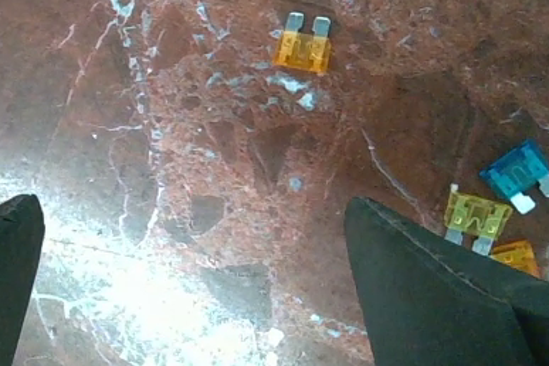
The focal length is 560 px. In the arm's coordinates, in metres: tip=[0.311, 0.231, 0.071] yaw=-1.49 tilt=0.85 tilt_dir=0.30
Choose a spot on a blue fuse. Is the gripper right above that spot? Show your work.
Blue fuse: pixel (522, 169)
Going straight down, the gripper lands at: (221, 178)
Offset right in the picture ≈ 0.100 m
Offset up in the picture ≈ 0.005 m
Picture right, in the arm's axes = (cos(yaw), sin(yaw)) = (cos(-1.49), sin(-1.49)) = (0.081, -0.997)
Picture up, in the arm's axes = (-sin(yaw), cos(yaw)) = (0.997, 0.081)
Move = offset right × picture right + offset up × picture up = 0.100 × (0.081, -0.997) + 0.005 × (0.997, 0.081) = (0.013, -0.099) m
New position = tip + move = (0.311, 0.231) + (0.013, -0.099) = (0.324, 0.132) m
Length of the move = √(0.013² + (-0.099)²) = 0.100 m
Lined up (within 0.02 m)? 0.100 ≥ 0.02, so no
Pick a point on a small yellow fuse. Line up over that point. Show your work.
Small yellow fuse: pixel (471, 214)
Going straight down, the gripper lands at: (221, 178)
Offset right in the picture ≈ 0.085 m
Offset up in the picture ≈ -0.010 m
Picture right, in the arm's axes = (cos(yaw), sin(yaw)) = (cos(-1.49), sin(-1.49)) = (0.081, -0.997)
Picture up, in the arm's axes = (-sin(yaw), cos(yaw)) = (0.997, 0.081)
Move = offset right × picture right + offset up × picture up = 0.085 × (0.081, -0.997) + (-0.010) × (0.997, 0.081) = (-0.003, -0.086) m
New position = tip + move = (0.311, 0.231) + (-0.003, -0.086) = (0.308, 0.145) m
Length of the move = √((-0.003)² + (-0.086)²) = 0.086 m
Lined up already (within 0.02 m)? 0.086 ≥ 0.02, so no
